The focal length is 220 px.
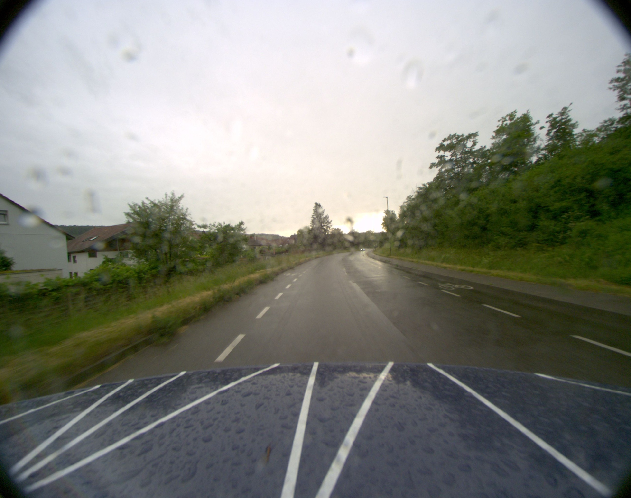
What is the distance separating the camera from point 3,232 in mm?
16851

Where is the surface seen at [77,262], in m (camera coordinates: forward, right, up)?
(37.30, -40.29, -1.82)

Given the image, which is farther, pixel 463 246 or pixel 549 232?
pixel 463 246

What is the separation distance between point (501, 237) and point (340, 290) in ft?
35.5

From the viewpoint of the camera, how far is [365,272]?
1476 centimetres

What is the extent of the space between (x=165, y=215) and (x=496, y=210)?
1902 cm

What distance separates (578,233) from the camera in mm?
8454

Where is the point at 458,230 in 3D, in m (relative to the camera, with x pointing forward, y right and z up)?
(15.65, 9.98, 1.49)

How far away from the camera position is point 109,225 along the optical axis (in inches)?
1741

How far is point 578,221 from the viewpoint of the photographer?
9.15 meters

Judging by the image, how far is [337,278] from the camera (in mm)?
12410

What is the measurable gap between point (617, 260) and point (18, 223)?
34.9 m

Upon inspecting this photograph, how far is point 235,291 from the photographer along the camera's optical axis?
769 cm

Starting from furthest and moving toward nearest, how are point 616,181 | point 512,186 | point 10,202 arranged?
point 10,202
point 512,186
point 616,181

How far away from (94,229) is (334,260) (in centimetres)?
5033

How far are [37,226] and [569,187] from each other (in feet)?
116

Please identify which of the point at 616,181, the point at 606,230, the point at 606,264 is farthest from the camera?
the point at 616,181

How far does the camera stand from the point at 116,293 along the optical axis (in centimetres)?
1038

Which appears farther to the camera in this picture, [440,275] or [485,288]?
[440,275]

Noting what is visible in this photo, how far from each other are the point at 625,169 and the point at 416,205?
839 inches

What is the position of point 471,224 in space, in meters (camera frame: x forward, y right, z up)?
(14.27, 9.96, 1.72)

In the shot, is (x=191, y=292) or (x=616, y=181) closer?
(x=191, y=292)

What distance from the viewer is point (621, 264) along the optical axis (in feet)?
22.1
